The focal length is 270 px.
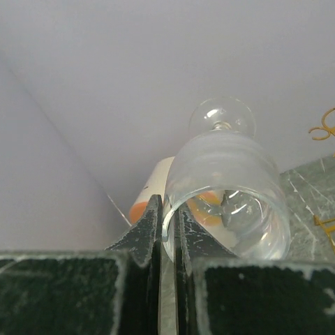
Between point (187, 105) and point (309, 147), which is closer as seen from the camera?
point (187, 105)

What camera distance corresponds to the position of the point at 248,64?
0.659 metres

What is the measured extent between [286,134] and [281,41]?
272 millimetres

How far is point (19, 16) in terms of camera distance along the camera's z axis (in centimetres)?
55.0

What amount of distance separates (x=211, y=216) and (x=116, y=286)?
0.141m

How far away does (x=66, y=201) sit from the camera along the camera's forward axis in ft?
2.045

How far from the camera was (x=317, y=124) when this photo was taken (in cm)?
78.7

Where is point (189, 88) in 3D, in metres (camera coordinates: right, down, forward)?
(0.055, -0.197, 0.680)

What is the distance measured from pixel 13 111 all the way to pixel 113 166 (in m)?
0.304

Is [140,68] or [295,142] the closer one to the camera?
[140,68]

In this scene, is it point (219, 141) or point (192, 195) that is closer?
point (192, 195)

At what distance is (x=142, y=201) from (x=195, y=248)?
56.7 cm

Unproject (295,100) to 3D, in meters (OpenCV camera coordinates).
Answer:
(0.347, -0.181, 0.732)

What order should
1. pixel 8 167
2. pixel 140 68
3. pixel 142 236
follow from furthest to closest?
pixel 140 68 > pixel 8 167 > pixel 142 236

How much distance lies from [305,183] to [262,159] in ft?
2.443

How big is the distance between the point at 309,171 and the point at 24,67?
0.827m

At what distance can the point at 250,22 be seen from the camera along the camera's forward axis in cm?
60.0

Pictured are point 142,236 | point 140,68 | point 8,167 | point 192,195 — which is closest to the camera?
point 142,236

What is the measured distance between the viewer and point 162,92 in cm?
68.0

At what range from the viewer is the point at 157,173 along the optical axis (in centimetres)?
71.3

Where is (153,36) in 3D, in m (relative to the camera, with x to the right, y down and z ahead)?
(-0.030, -0.288, 0.599)

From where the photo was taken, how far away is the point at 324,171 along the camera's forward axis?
2.671 feet

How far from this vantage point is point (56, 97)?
657mm
